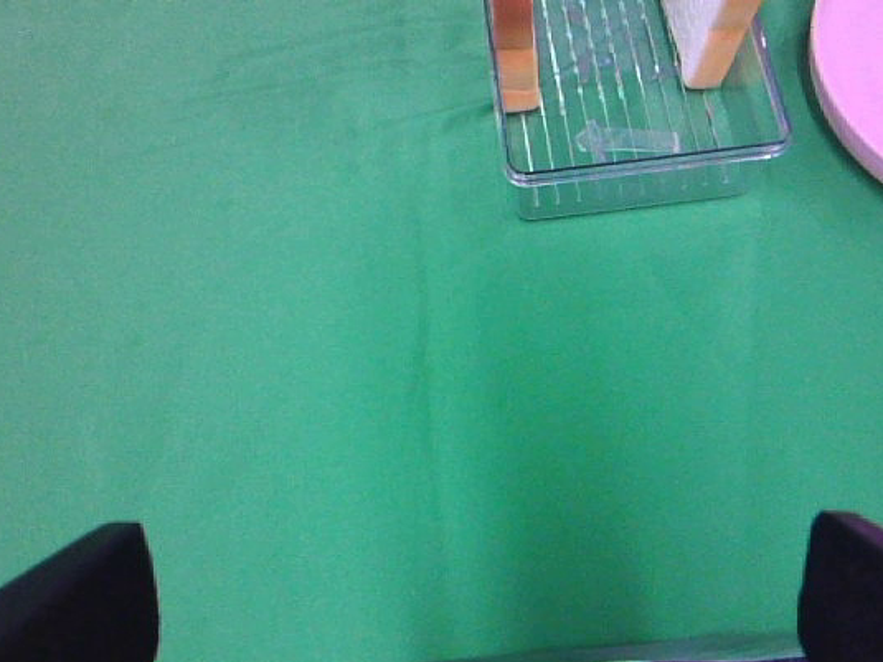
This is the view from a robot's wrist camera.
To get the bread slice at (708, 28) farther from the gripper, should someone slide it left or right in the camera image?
right

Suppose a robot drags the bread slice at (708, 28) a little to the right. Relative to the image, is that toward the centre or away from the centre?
away from the centre

